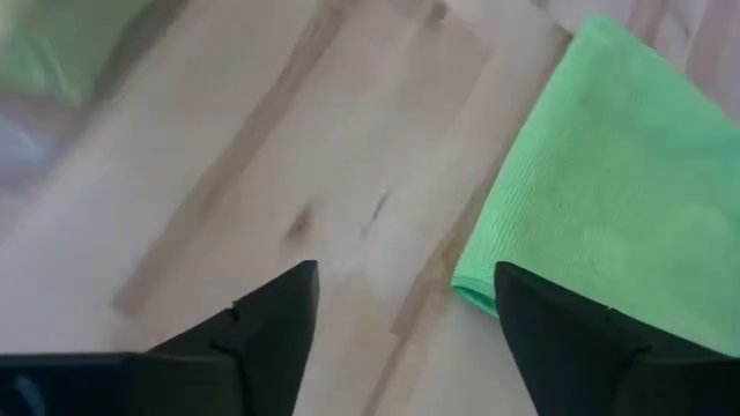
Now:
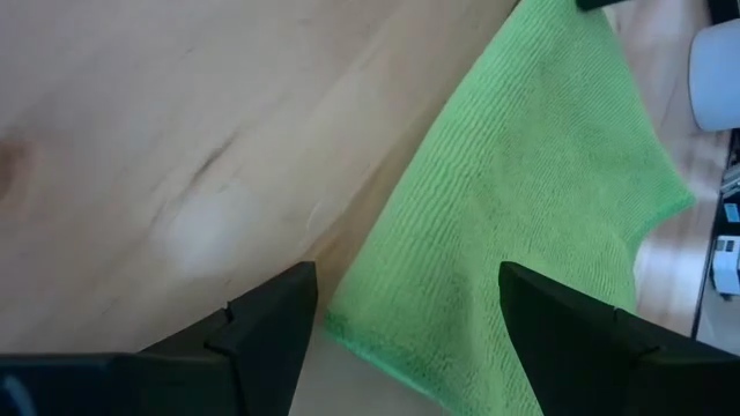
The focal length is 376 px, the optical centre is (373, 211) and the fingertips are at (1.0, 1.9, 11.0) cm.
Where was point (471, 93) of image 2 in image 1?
[527, 135]
